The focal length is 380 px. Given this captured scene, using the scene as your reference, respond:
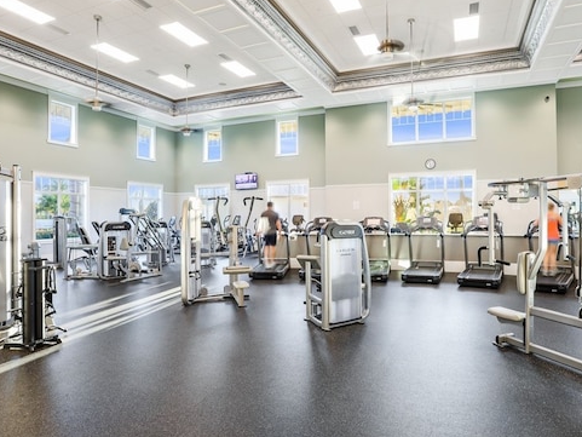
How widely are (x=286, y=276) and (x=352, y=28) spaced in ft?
17.6

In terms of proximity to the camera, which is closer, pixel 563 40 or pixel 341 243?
pixel 341 243

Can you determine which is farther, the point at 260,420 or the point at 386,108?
the point at 386,108

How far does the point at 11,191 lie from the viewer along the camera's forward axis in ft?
15.4

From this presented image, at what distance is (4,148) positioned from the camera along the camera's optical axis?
9630 mm

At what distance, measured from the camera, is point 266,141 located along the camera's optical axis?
13.1 metres

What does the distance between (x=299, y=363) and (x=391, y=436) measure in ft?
4.33

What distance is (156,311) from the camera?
570 centimetres

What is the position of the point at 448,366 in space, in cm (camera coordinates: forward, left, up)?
(336, -141, -132)

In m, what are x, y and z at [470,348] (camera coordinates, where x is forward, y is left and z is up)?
(3.79, -1.81, -1.31)

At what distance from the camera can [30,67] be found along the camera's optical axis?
28.0 ft

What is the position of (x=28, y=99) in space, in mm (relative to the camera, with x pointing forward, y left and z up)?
(10116, 6618, 3003)

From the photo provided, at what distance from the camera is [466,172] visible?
31.4ft

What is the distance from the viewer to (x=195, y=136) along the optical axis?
14461mm

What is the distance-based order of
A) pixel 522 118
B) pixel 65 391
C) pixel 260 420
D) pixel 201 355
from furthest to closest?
pixel 522 118
pixel 201 355
pixel 65 391
pixel 260 420

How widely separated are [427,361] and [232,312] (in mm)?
2903

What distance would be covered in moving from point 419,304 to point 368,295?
1428mm

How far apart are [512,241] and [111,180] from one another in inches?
448

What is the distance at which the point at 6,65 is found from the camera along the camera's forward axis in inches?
331

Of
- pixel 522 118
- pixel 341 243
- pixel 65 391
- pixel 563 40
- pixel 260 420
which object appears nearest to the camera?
pixel 260 420

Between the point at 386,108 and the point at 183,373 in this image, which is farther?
the point at 386,108

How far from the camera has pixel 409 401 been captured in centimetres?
276

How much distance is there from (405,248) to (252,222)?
19.5 feet
